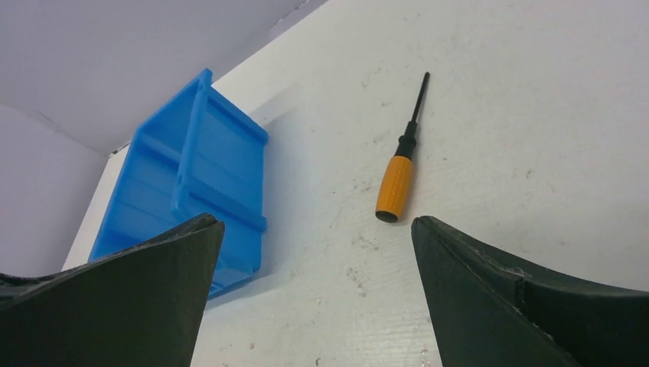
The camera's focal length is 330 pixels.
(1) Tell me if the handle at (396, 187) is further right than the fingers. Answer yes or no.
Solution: Yes.
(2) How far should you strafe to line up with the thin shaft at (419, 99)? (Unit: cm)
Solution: 9.6 cm right.
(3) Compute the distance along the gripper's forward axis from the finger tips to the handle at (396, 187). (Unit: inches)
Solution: 3.4 in.
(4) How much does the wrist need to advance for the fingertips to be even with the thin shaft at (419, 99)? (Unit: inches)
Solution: 7.2 in.
